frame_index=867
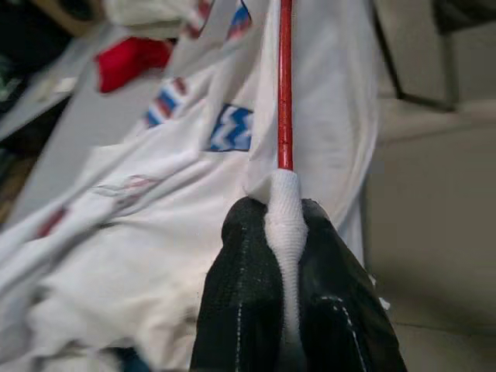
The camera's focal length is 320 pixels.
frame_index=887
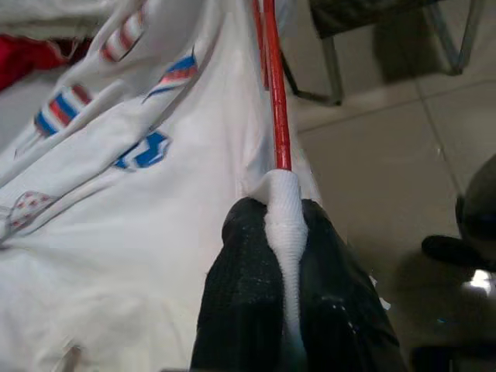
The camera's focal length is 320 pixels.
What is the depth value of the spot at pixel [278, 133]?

3.5 in

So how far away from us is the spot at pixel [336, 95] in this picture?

39.3 in

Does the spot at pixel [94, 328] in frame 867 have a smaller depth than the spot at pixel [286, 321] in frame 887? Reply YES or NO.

NO

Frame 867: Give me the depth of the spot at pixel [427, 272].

33.1 in

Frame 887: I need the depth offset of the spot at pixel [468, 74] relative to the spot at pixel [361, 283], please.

34.5 in

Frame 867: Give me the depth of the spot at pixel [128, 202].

8.8 in

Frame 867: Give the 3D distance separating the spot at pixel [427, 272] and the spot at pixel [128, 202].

34.0 in

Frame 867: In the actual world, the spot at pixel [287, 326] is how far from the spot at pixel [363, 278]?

0.7 in

